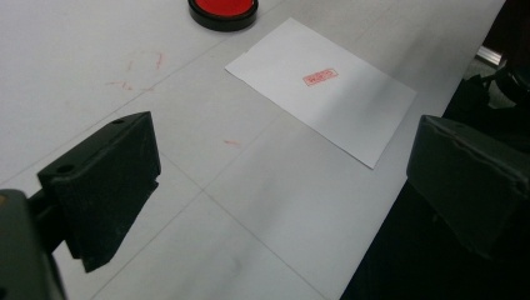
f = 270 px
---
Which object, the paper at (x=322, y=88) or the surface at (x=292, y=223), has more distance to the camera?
paper at (x=322, y=88)
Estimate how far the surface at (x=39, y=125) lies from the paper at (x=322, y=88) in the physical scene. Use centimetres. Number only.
21.8
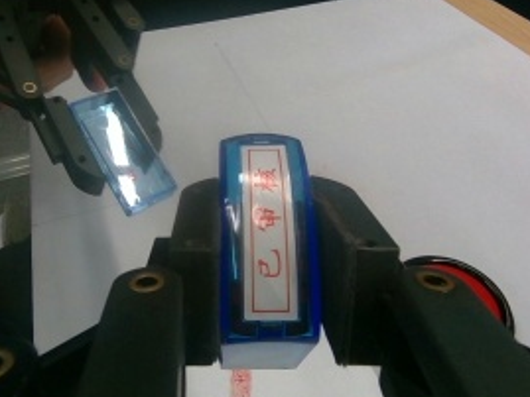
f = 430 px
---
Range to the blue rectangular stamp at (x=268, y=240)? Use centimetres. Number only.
8.1
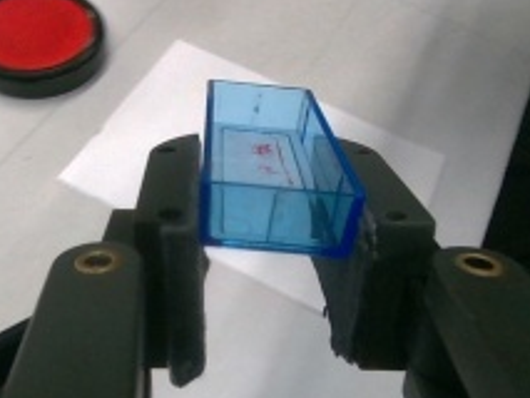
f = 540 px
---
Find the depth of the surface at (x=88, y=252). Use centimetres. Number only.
7.8
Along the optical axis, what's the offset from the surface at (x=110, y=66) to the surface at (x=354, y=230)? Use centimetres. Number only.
-17.8
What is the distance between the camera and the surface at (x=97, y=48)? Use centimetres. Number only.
26.0
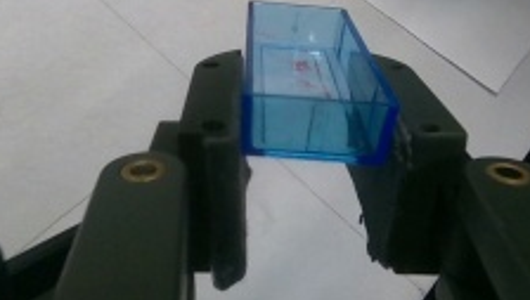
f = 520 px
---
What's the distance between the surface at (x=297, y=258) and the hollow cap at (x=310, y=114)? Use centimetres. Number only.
10.0
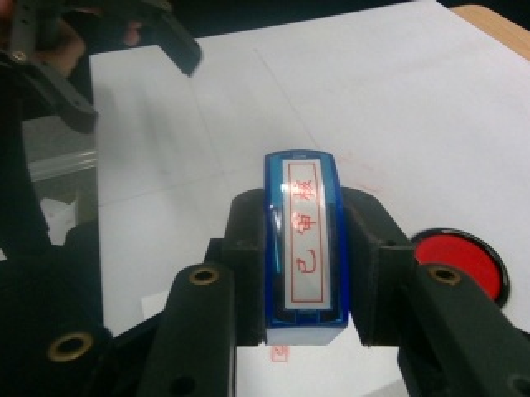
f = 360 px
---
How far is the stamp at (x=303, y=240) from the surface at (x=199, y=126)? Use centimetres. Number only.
30.0
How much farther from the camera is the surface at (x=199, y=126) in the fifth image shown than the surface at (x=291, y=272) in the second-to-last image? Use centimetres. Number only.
18.5
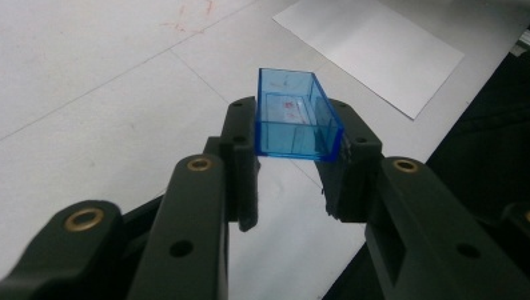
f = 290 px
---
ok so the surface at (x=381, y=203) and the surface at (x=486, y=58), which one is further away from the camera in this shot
surface at (x=486, y=58)
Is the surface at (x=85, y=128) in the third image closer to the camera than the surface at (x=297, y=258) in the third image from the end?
nope
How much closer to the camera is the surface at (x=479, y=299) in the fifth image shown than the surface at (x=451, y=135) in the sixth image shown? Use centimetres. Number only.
16.4
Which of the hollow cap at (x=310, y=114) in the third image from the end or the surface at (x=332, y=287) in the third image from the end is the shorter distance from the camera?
hollow cap at (x=310, y=114) in the third image from the end
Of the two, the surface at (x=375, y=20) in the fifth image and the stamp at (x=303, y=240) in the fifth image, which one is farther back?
surface at (x=375, y=20) in the fifth image
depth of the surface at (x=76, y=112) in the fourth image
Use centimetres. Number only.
19.0
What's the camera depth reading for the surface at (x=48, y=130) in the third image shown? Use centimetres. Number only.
24.1
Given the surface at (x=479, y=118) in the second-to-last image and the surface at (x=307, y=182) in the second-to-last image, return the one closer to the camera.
surface at (x=307, y=182) in the second-to-last image
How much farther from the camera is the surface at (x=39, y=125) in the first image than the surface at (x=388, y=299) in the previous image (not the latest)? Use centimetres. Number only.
11.4
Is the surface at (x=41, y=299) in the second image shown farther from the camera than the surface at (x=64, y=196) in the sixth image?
yep
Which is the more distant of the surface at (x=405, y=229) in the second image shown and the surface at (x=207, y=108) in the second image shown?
surface at (x=207, y=108) in the second image shown
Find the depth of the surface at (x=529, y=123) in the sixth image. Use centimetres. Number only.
22.9
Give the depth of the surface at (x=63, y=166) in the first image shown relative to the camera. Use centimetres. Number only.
6.1
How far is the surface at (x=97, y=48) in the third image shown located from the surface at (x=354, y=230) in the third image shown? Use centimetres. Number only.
20.8
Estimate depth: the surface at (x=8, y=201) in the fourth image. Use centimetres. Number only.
17.0
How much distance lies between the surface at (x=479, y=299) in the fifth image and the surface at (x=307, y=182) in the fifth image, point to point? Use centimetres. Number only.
4.3
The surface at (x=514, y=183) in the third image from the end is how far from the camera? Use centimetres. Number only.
7.7
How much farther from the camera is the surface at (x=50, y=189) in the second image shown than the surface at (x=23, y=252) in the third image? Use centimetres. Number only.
10.9
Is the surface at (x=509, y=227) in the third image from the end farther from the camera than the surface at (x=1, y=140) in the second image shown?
nope
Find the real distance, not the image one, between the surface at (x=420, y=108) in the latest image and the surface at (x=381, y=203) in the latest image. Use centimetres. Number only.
18.2
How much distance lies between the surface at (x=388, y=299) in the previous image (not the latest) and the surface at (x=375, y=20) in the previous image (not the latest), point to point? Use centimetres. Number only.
51.3
